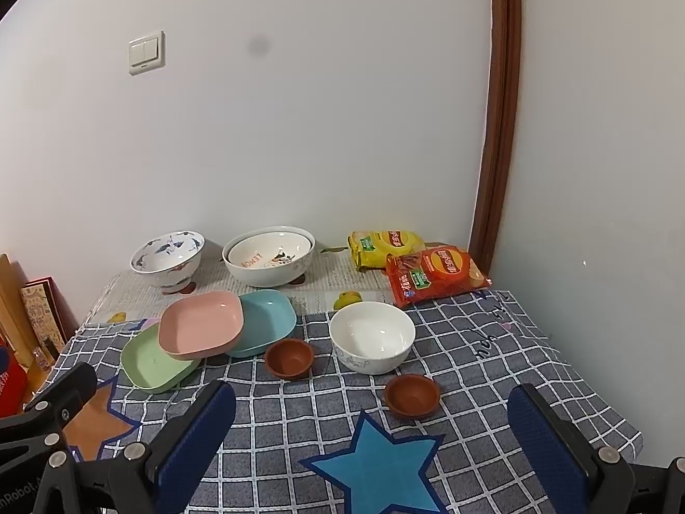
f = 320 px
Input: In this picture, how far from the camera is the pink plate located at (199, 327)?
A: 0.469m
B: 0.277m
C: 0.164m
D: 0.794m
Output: A
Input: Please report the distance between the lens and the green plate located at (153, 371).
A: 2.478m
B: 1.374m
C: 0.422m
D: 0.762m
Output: C
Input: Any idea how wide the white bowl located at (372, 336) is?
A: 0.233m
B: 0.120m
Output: B
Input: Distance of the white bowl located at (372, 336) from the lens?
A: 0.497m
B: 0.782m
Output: A
